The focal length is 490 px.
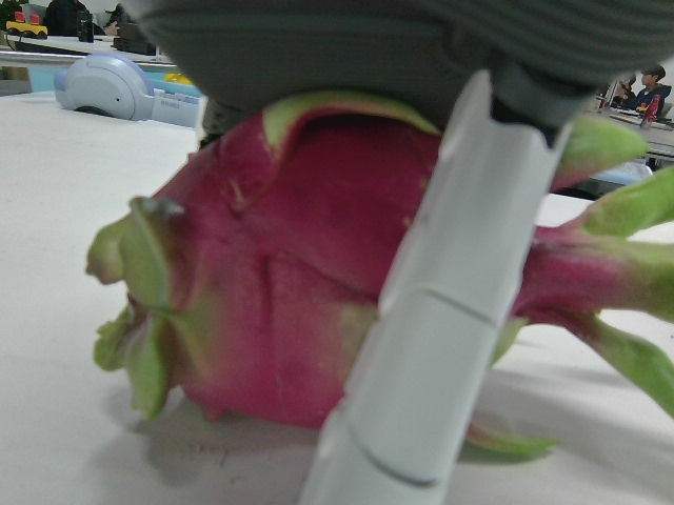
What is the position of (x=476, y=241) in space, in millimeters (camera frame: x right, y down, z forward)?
(19, -1, 68)

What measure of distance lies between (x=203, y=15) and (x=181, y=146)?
1.344ft

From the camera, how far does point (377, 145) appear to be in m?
0.107

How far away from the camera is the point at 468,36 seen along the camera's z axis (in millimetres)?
78

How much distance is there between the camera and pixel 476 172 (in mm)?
70

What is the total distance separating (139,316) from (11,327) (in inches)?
3.74

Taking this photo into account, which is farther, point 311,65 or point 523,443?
point 523,443

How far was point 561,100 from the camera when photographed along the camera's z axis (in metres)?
0.070

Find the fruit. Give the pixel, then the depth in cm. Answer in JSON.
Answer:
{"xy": [274, 316], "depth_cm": 11.7}

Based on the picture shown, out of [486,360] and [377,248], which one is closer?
[486,360]

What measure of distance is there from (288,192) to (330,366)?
0.044 m

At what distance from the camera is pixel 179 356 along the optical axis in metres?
0.124

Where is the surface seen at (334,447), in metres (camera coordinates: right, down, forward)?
(-0.001, 0.028, 0.069)

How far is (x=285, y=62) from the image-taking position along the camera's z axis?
0.288 ft

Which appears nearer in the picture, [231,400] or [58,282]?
[231,400]

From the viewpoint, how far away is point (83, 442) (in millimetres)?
140

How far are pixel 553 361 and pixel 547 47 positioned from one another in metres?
0.183

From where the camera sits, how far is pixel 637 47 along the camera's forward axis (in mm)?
66
